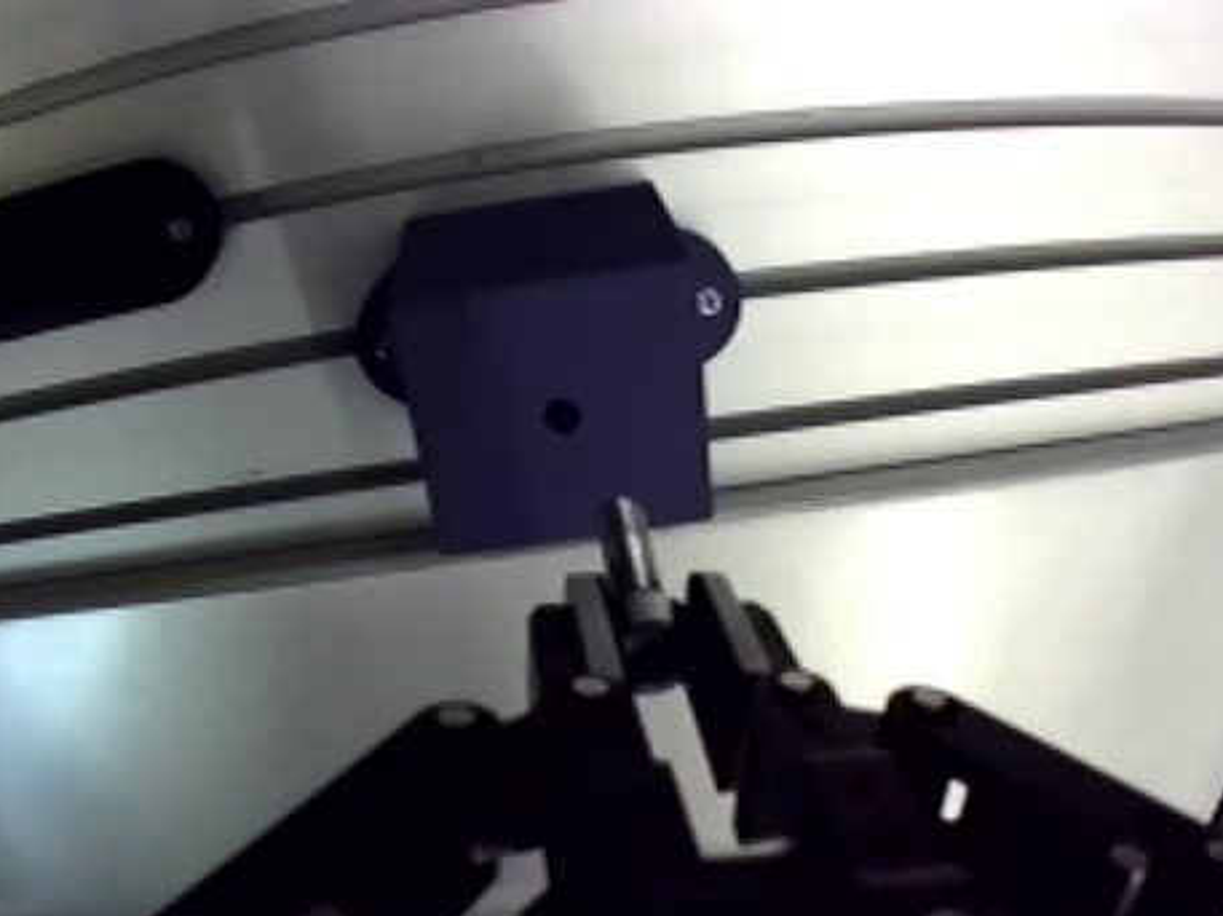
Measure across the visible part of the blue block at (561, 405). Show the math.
True size ~ 9.8 cm
Opposite edges: (528, 199), (583, 540)
Apparent size = sqrt((583 - 528)**2 + (540 - 199)**2) = 345 px
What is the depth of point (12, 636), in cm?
37.8
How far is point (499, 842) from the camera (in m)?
0.132
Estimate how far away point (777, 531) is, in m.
0.349
